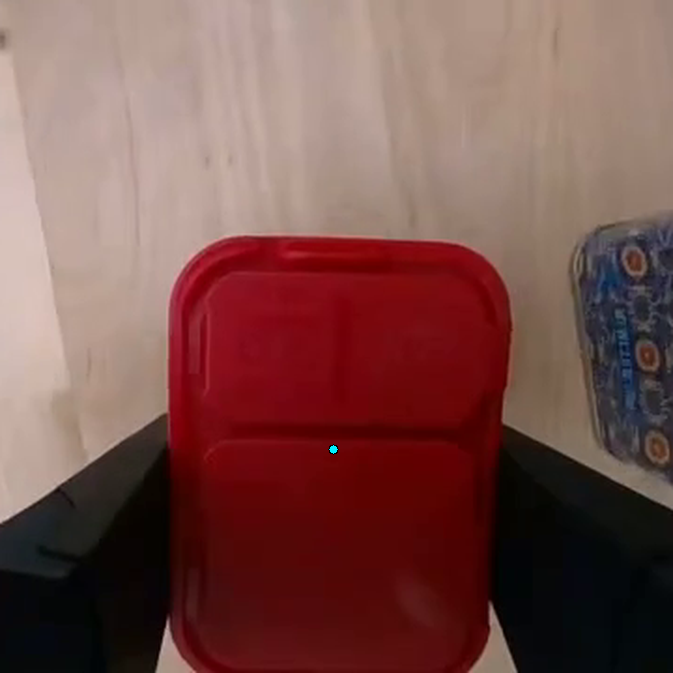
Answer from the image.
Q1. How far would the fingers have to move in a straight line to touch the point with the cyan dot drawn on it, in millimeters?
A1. 28

